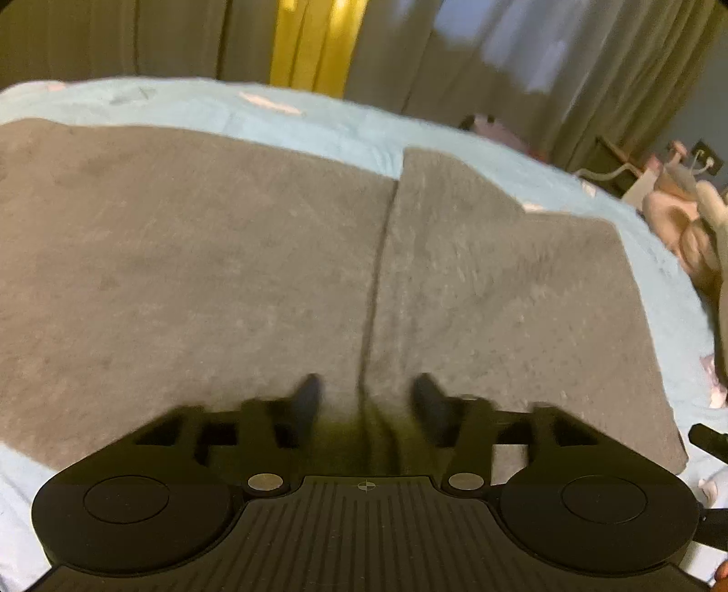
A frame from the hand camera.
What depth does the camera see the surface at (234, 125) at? Around 0.280 meters
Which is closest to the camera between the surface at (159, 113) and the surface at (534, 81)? The surface at (159, 113)
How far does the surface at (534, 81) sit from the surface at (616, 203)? Around 0.770 meters
